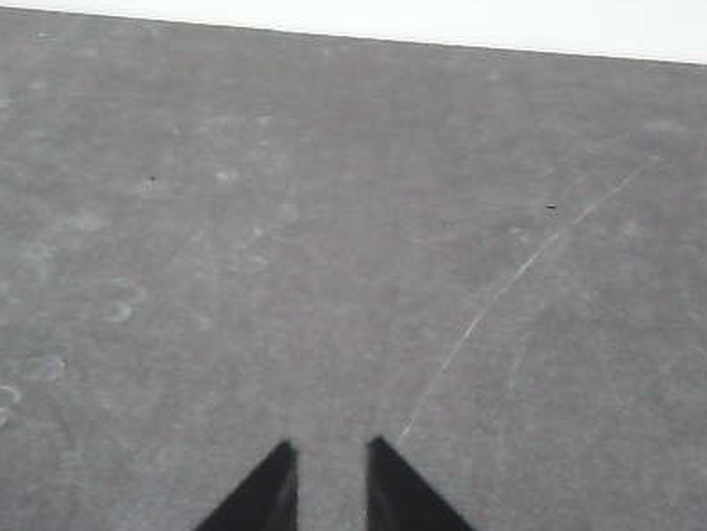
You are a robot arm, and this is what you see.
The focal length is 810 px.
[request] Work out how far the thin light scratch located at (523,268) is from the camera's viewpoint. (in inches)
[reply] 16.1 in
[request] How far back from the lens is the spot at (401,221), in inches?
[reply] 17.3 in
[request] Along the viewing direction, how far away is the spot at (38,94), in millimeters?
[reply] 536 mm
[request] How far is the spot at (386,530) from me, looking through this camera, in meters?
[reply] 0.098 m
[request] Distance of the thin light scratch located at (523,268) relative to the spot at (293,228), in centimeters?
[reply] 11.9 cm
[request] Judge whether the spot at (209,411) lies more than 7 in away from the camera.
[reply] yep
